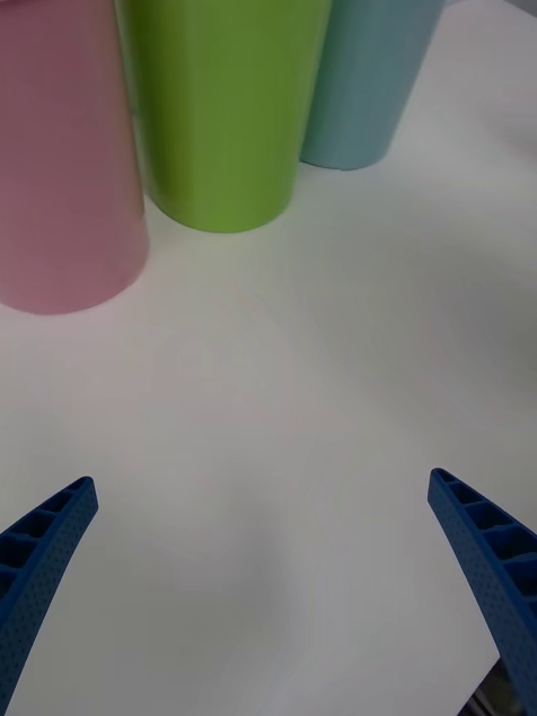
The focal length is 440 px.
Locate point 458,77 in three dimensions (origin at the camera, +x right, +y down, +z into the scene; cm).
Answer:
(27.8, -41.0, 64.4)

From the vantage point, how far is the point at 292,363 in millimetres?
364

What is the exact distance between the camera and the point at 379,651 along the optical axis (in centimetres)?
25.6

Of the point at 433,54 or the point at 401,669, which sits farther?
the point at 433,54

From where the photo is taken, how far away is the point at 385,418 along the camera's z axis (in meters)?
0.342

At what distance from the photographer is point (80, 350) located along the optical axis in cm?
35.7

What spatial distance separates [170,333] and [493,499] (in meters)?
0.276

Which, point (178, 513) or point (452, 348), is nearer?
point (178, 513)

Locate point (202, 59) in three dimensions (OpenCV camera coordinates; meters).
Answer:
(-0.044, -0.198, 0.292)

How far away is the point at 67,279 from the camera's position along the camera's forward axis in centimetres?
34.0

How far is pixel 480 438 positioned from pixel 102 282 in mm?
322

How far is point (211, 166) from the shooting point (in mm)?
369

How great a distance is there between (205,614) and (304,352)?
0.664 feet

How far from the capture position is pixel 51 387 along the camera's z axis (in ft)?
1.109

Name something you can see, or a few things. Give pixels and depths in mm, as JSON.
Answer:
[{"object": "pink bin", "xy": [60, 166], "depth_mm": 266}]

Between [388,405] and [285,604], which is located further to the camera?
[388,405]

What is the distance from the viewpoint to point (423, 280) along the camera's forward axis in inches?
16.65

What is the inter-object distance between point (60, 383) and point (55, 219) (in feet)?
0.403
